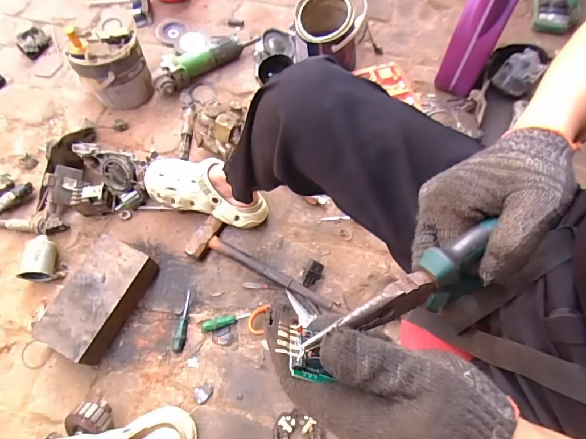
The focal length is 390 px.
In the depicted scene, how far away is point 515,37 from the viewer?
116.6cm

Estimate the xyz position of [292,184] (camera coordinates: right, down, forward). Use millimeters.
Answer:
(-1, -43, 478)

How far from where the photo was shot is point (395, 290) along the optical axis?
219 millimetres

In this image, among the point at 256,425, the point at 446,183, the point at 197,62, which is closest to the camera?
the point at 446,183

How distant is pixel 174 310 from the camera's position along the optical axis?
768mm

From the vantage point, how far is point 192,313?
0.776 meters

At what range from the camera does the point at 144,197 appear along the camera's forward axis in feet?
2.800

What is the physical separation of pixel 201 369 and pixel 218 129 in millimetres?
483

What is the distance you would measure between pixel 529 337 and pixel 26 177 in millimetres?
1006

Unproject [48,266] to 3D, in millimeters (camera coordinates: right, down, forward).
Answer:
(-490, 95, 776)

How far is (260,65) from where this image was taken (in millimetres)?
936

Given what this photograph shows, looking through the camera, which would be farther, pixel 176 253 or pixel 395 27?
pixel 395 27

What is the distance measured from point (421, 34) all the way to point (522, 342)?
94.6 centimetres

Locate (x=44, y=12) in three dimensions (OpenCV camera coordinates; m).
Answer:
(-0.700, -0.583, 1.090)

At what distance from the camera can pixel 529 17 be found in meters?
1.138

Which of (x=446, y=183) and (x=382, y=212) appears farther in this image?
(x=382, y=212)

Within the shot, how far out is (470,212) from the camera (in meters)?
0.243

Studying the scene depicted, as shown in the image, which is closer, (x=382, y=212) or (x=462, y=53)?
(x=382, y=212)

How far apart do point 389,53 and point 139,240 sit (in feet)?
2.621

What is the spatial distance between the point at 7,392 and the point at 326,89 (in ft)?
2.555

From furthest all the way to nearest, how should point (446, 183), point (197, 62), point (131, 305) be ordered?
point (197, 62) → point (131, 305) → point (446, 183)

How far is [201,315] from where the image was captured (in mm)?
773

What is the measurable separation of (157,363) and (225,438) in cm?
18.5
